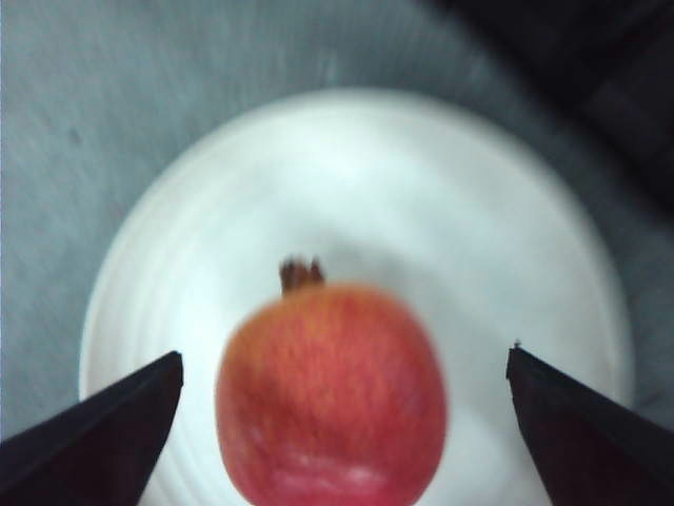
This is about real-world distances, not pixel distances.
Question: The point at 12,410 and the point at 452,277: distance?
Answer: Approximately 20.2 cm

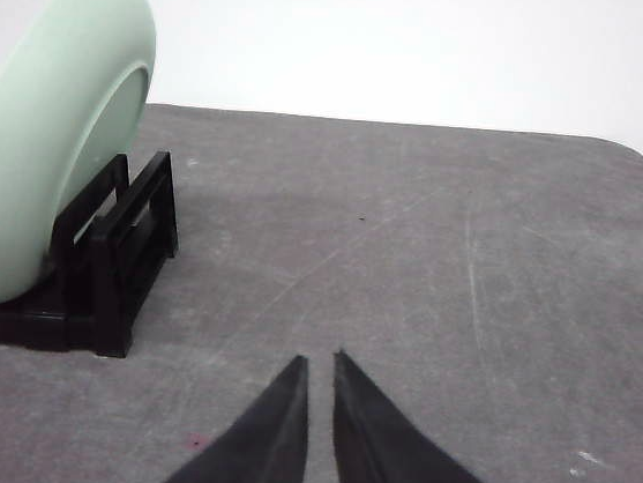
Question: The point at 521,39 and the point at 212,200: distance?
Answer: Approximately 45.2 cm

